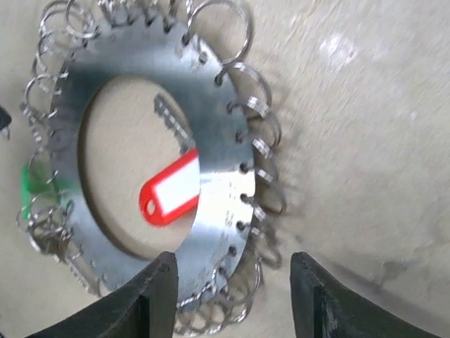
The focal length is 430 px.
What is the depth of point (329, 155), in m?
0.150
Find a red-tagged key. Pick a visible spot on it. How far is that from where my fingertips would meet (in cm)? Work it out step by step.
Where the fingertips would meet: pixel (233, 260), depth ≈ 15.0 cm
Red-tagged key: pixel (167, 197), depth ≈ 18.8 cm
Forward = object depth − fingertip depth = 18.8 − 15.0 = 3.8 cm
Right of the fingertips ≈ -2.9 cm
Down from the fingertips ≈ -2.4 cm
Total distance = √(forward² + right² + down²) = √(3.8² + (-2.9)² + (-2.4)²) = 5.3 cm
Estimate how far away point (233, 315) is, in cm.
19.4
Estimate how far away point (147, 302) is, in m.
0.099
